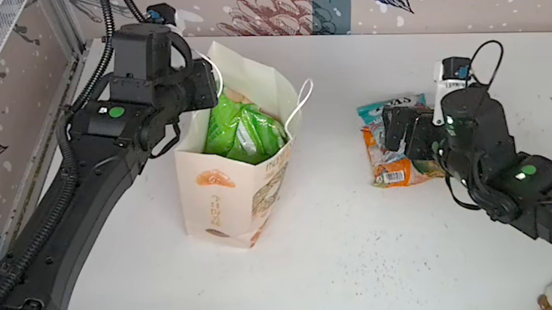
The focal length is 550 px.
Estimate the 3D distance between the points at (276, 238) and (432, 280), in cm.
26.5
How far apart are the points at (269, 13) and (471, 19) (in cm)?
44.9
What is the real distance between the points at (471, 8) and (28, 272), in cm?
102.7
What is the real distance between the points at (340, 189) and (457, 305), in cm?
26.9
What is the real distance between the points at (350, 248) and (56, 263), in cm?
56.3
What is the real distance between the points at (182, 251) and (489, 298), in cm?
50.8
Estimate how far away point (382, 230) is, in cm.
94.0
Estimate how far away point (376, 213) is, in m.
0.96
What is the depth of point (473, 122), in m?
0.61
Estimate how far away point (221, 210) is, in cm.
81.5
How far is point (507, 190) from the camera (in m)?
0.59
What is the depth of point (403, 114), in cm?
74.0
